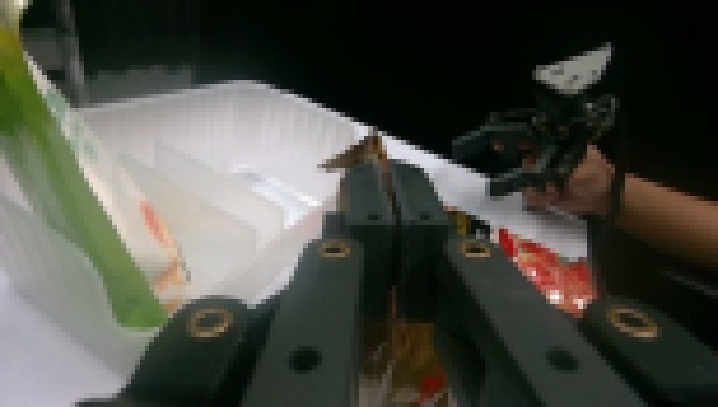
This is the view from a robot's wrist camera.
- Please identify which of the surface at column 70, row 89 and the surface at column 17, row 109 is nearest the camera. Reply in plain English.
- When the surface at column 70, row 89 and the surface at column 17, row 109 are compared by distance to the camera, the closer is the surface at column 17, row 109.
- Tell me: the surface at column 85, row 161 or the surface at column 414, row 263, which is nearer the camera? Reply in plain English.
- Measured from the camera, the closer of the surface at column 85, row 161 and the surface at column 414, row 263 is the surface at column 414, row 263.
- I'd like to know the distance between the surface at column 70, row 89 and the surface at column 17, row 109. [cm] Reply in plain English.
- The direct distance between the surface at column 70, row 89 and the surface at column 17, row 109 works out to 180.7 cm.
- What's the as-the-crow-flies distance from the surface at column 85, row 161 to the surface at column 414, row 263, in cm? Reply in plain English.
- A straight line from the surface at column 85, row 161 to the surface at column 414, row 263 would be 16.8 cm long.
